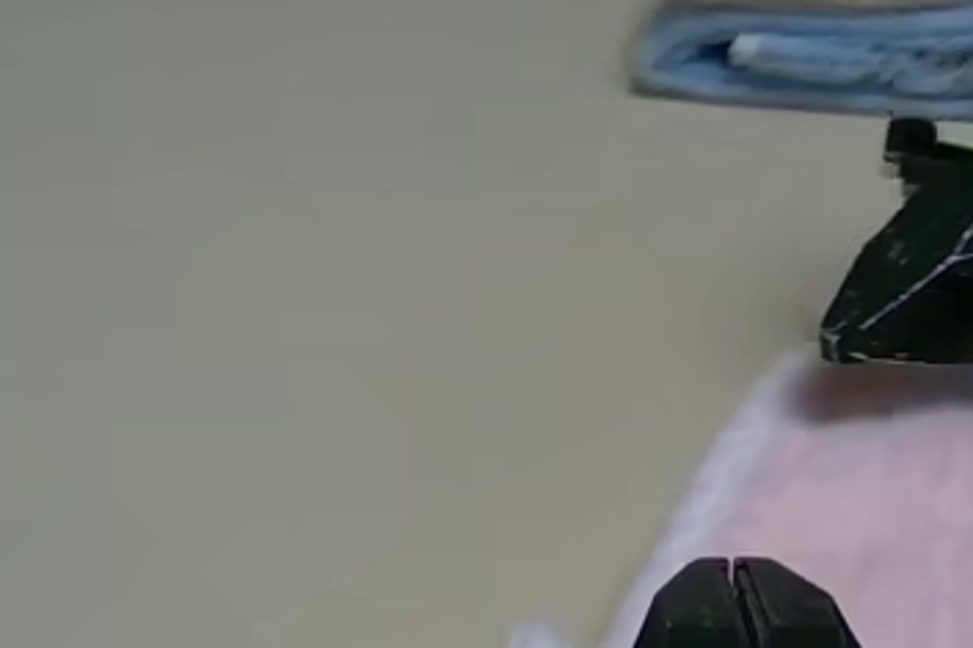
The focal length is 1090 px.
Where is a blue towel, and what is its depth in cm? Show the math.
Location: (968, 62)
Opposite edges: (847, 11), (847, 110)
Apparent span = 110 - 11 = 99 px
Real span ≈ 3.6 cm
Depth = focal length · real span / apparent span = 1090 · 3.6 / 99 = 39.6 cm
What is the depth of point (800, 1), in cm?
40.6
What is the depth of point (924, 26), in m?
0.40
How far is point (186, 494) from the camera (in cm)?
25.8
